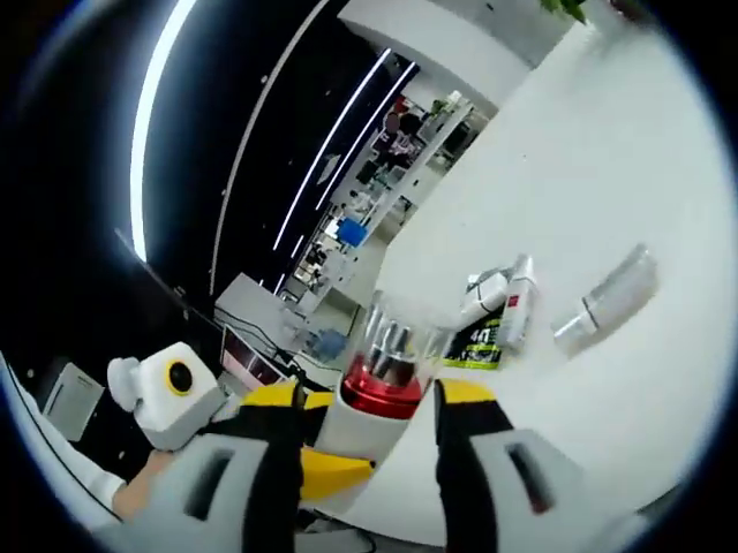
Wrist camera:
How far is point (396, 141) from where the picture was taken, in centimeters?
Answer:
About 416.8cm.
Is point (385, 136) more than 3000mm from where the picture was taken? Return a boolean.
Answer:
true
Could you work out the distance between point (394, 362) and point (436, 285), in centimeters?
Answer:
I'd say 43.5cm.
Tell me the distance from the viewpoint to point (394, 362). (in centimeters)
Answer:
Point (394, 362) sits about 9.3cm away.
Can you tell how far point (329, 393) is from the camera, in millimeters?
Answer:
Roughly 152mm from the viewpoint.
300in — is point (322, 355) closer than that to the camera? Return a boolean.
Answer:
true
